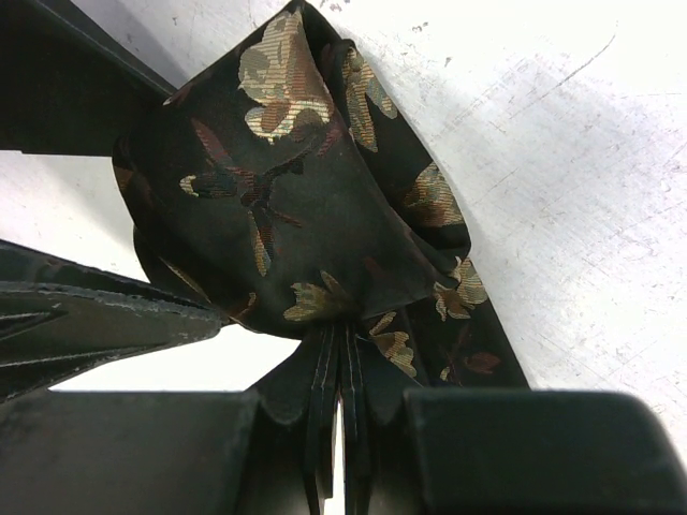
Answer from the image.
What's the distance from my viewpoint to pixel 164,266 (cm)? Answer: approx. 12.2cm
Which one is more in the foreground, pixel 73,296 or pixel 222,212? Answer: pixel 73,296
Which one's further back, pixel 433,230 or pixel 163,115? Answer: pixel 433,230
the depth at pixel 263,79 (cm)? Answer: approx. 9.3cm
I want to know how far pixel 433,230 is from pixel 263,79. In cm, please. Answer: approx. 6.6cm
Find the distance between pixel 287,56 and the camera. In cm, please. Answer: approx. 9.1cm
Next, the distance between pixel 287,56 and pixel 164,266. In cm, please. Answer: approx. 6.8cm
